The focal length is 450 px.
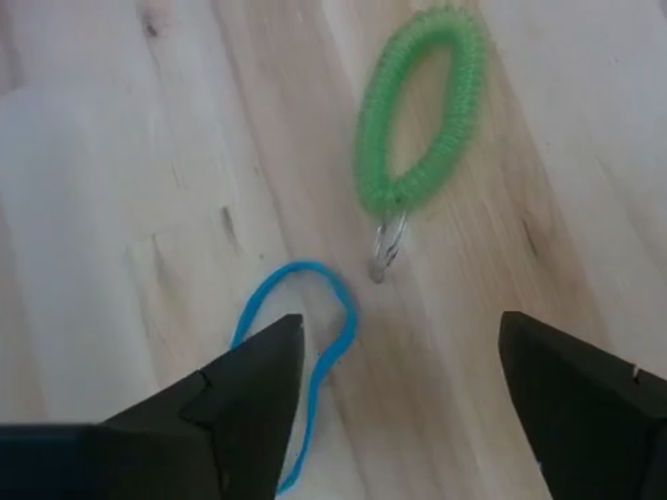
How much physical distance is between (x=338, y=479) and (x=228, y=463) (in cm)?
7.7

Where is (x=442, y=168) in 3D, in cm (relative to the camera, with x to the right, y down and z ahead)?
(3.1, -2.3, 12.8)

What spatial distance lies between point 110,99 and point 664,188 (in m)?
0.174

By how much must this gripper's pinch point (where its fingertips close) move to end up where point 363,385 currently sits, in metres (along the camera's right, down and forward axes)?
(-0.010, 0.019, 0.021)

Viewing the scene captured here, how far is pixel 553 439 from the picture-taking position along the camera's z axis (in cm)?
7.9

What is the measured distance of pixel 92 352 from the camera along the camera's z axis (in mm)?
153

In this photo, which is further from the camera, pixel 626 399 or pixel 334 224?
pixel 334 224

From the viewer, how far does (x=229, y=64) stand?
5.87 inches

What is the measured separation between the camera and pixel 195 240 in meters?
0.147

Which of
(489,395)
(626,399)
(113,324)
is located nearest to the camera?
(626,399)

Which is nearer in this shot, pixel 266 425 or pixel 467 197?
pixel 266 425

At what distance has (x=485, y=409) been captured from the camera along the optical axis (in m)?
0.119

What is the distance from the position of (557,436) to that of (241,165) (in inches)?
4.48

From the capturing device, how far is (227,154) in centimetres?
14.7

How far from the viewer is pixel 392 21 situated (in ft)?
0.446

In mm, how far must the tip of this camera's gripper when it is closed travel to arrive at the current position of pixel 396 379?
25

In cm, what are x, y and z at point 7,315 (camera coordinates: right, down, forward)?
(-11.3, 2.3, 16.3)

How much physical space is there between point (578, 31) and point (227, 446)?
0.443 feet

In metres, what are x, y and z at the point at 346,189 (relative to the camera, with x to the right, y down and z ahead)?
(0.004, -0.018, 0.135)

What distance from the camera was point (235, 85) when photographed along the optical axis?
148 mm

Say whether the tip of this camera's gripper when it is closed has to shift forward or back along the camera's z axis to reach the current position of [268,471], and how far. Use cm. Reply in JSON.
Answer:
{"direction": "back", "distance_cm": 2.9}

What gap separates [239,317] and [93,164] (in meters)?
0.075

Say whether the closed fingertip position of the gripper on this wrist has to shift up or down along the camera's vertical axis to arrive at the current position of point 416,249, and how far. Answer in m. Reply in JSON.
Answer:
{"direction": "up", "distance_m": 0.020}

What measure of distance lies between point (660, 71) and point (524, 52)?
0.119ft

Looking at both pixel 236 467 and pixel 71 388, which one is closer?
pixel 236 467

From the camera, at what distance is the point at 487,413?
11.9 cm

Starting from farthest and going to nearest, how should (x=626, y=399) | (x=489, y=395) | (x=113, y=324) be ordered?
(x=113, y=324)
(x=489, y=395)
(x=626, y=399)
